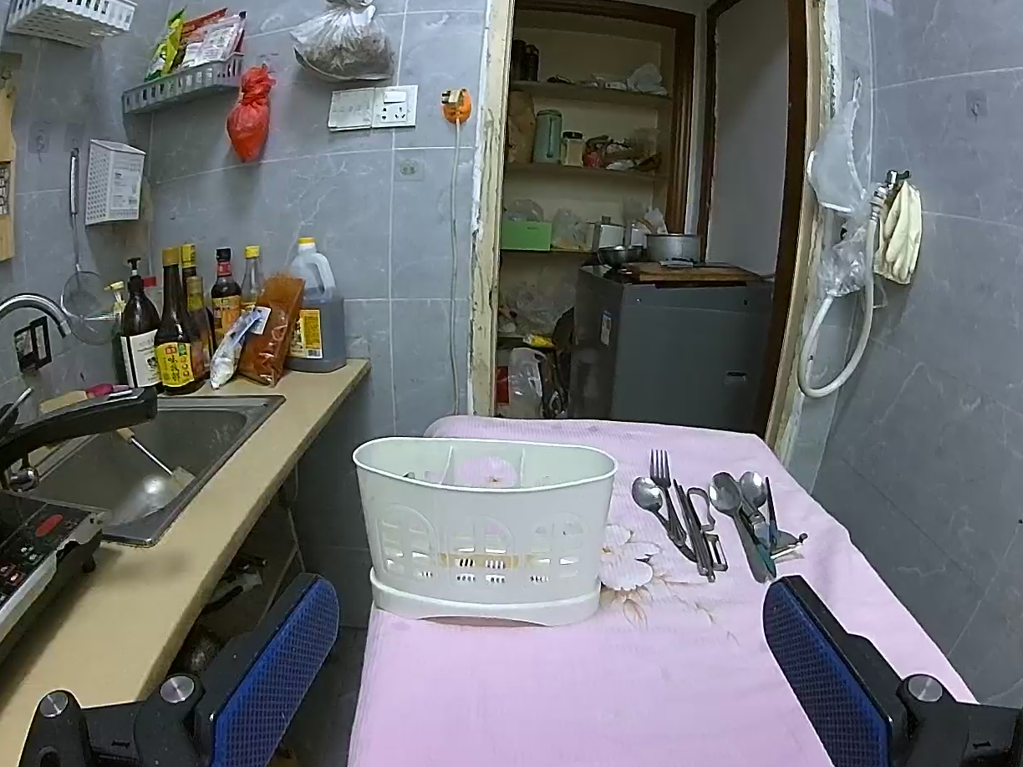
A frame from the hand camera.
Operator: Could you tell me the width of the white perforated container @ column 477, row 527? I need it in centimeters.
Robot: About 17.2 cm
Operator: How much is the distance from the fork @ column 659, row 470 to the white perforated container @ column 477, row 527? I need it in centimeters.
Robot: About 33.6 cm
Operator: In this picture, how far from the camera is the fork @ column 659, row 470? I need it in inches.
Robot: About 24.4 in
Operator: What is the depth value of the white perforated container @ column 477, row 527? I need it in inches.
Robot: About 13.2 in
